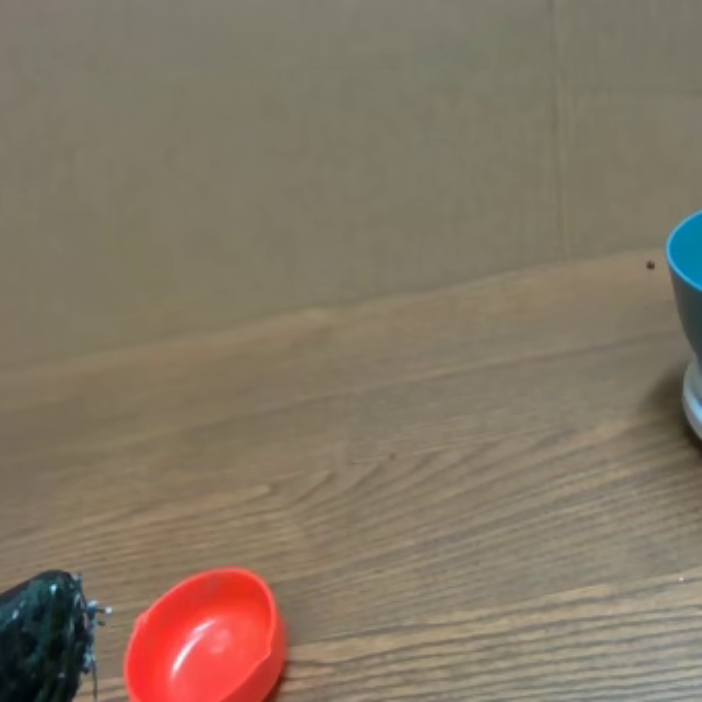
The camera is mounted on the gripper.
[request] Suppose the photo fades out column by column, beginning on the right. Is the red measuring scoop at (203,659) gone before the middle of the picture?
[reply] no
[request] If each half of the frame held a separate inventory, which half's inventory, right or left, would be missing the red measuring scoop at (203,659)?
[reply] right
